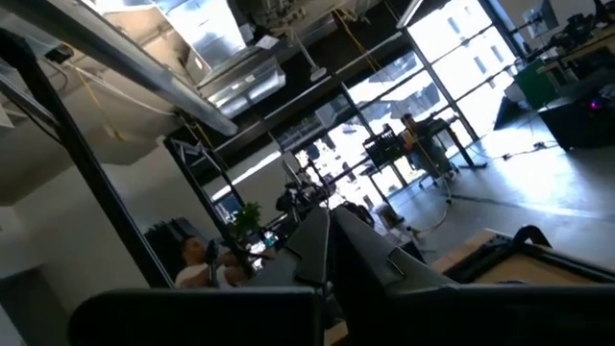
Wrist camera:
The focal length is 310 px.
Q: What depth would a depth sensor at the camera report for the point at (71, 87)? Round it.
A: 257 centimetres
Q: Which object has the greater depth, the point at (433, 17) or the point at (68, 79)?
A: the point at (433, 17)
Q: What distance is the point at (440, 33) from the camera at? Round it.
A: 417 centimetres
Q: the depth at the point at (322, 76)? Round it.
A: 413 centimetres
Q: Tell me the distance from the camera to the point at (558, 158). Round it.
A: 276 centimetres
